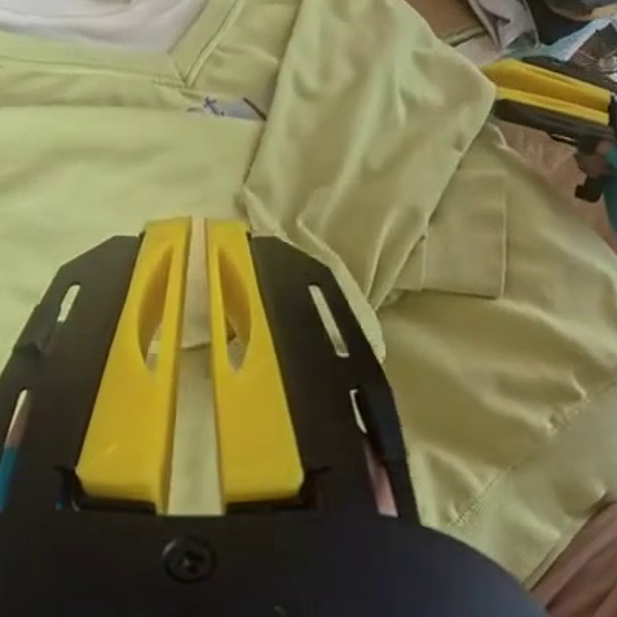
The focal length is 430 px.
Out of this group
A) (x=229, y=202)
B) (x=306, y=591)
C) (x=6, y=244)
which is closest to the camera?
(x=306, y=591)

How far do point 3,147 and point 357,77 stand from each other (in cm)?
34.9

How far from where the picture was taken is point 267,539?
5.6 cm

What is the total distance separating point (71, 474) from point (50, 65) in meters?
0.406

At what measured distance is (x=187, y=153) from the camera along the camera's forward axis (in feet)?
1.151

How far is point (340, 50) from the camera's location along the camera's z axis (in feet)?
1.333

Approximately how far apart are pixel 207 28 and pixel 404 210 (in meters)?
0.274

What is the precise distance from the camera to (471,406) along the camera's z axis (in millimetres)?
386

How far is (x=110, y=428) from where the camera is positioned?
6.8 cm

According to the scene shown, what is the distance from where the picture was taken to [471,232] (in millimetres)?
406

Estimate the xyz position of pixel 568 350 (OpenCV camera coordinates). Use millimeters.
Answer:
(235, 46, 367)

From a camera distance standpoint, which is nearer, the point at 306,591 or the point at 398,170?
the point at 306,591

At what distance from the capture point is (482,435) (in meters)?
0.379

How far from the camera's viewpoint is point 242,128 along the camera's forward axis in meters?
0.369

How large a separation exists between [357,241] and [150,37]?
0.289 m

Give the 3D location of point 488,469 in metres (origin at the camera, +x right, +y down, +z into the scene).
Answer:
(0.162, 0.145, 0.372)

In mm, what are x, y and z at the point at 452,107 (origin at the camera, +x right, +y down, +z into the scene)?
(165, -207, 432)

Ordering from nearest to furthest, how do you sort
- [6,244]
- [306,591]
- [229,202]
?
1. [306,591]
2. [6,244]
3. [229,202]

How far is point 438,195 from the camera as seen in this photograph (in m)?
0.413

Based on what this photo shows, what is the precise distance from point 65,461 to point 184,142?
0.342 meters

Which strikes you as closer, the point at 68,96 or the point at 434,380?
the point at 68,96

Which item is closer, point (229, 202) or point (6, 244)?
point (6, 244)

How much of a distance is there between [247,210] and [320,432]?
1.032 ft
